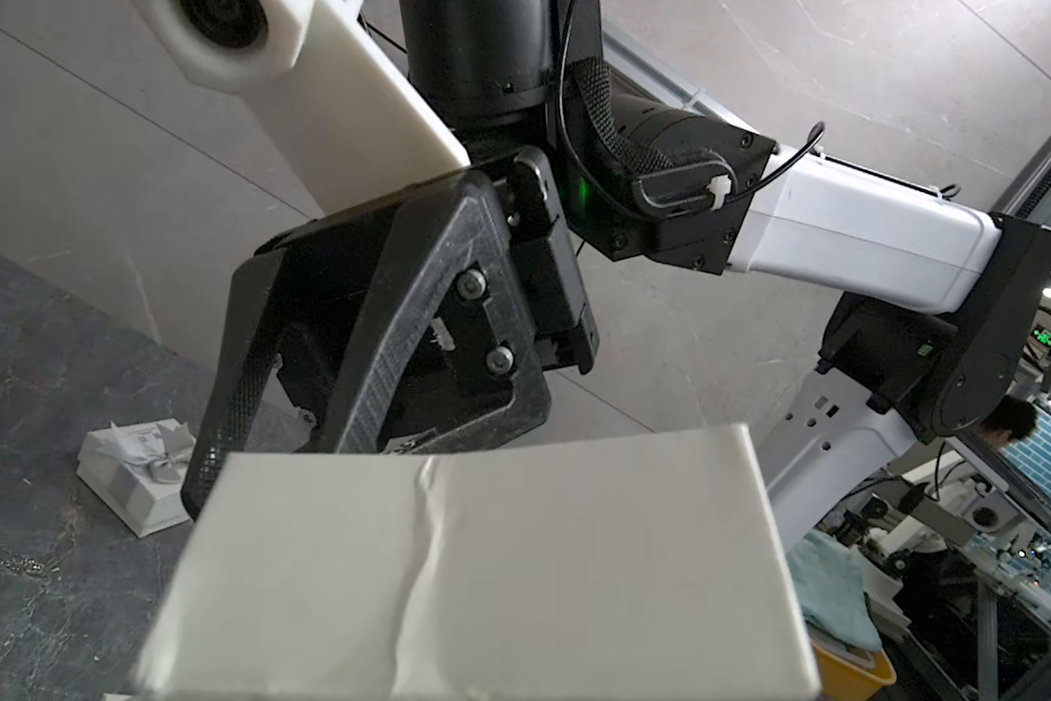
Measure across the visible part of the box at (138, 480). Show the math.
Physical size ≈ 7.9 cm
Edges: (131, 425), (146, 534)
Size in pixels = √((146 - 131)² + (534 - 425)²) = 110 px
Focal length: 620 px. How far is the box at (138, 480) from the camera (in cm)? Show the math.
Depth = focal length · physical size / size in pixels = 620 · 7.9 / 110 = 44.5 cm
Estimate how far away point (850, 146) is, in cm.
64.7
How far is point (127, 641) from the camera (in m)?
0.377
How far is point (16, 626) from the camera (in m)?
0.348
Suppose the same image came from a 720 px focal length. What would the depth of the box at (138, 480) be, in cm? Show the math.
Depth = focal length · physical size / size in pixels = 720 · 7.9 / 110 = 51.7 cm
